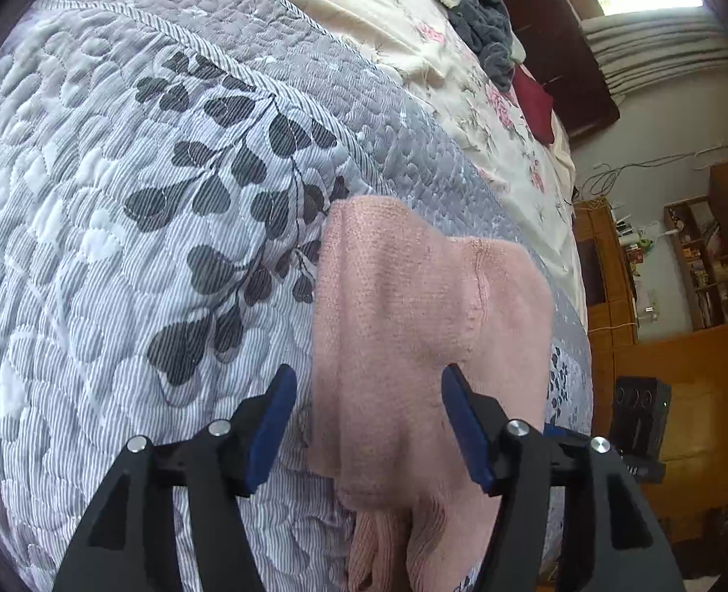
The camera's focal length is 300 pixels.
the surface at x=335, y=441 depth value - 5.2 inches.
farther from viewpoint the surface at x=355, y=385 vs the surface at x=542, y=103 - The surface at x=542, y=103.
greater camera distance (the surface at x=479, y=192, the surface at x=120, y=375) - The surface at x=479, y=192.
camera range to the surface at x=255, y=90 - 5.4 inches.
